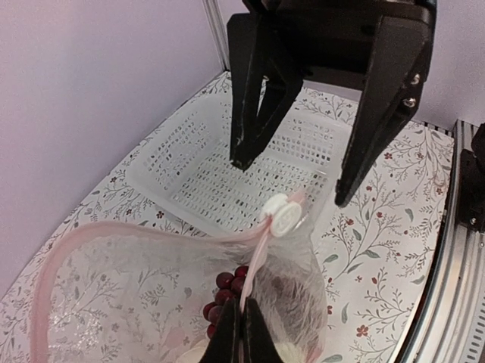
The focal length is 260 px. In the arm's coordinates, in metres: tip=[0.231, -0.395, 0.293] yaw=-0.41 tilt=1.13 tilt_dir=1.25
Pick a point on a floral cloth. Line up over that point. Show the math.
Floral cloth: pixel (376, 249)
Spot straight below the gripper: (277, 341)
Offset right in the picture ≈ 0.168 m
Offset up in the picture ≈ 0.123 m
Picture right, in the arm's axes = (cos(yaw), sin(yaw)) = (cos(-0.41), sin(-0.41)) = (0.917, -0.399)
Picture up, in the arm's axes = (-sin(yaw), cos(yaw)) = (0.399, 0.917)
Move = offset right * picture right + offset up * picture up = 0.168 * (0.917, -0.399) + 0.123 * (0.399, 0.917) = (0.203, 0.046) m
New position = tip + move = (0.231, -0.395) + (0.203, 0.046) = (0.434, -0.349) m
Length of the move = sqrt(0.203^2 + 0.046^2) = 0.208 m
Lined up to begin with (within 0.02 m)? 0.208 >= 0.02, so no
